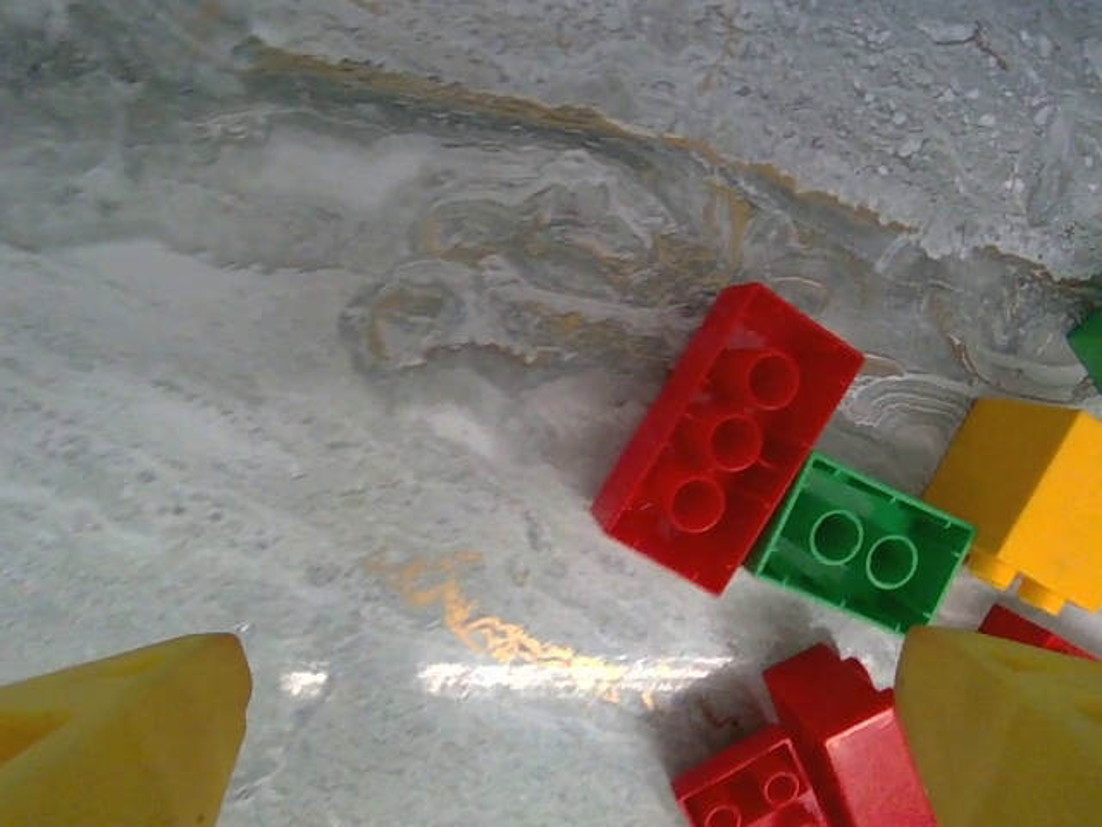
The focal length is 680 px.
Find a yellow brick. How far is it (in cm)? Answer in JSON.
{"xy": [1020, 472], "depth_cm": 15.5}
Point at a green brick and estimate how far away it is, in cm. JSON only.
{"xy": [851, 543], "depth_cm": 15.7}
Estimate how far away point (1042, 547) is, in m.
0.152
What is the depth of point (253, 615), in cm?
16.1
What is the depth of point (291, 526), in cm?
16.0
